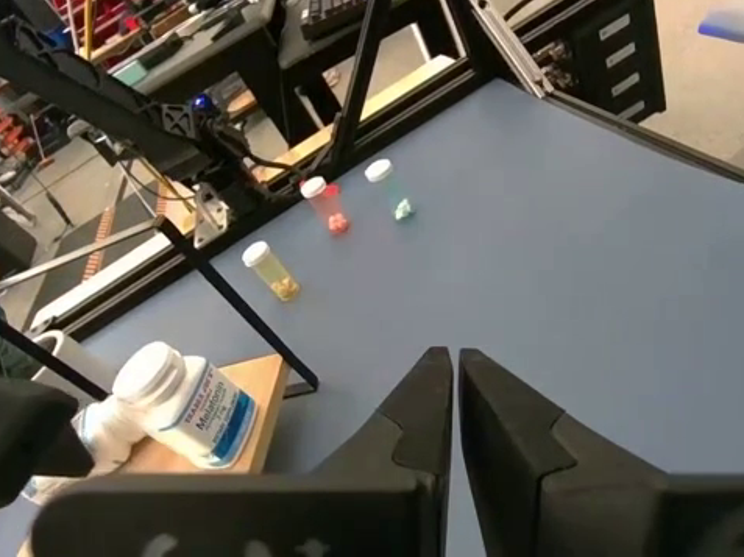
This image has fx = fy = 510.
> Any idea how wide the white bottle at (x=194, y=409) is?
about 0.053m
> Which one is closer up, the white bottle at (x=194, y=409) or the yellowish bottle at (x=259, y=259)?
the white bottle
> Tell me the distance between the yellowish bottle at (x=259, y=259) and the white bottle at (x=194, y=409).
about 0.201m
